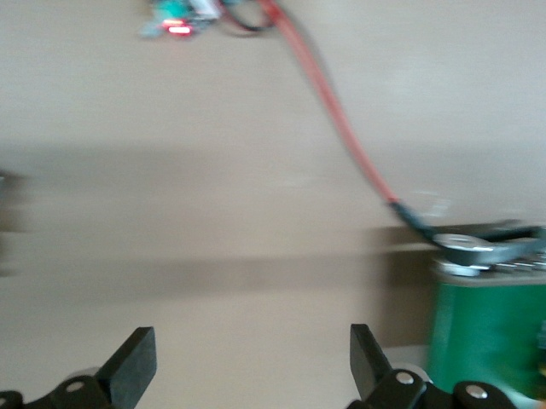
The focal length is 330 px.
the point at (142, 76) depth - 21.6 centimeters
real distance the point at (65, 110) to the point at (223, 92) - 10.4 centimeters
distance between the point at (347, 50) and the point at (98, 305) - 26.4 centimeters
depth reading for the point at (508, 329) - 22.8 centimeters
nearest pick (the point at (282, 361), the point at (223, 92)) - the point at (223, 92)
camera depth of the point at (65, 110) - 21.5 centimeters
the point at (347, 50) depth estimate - 23.0 centimeters
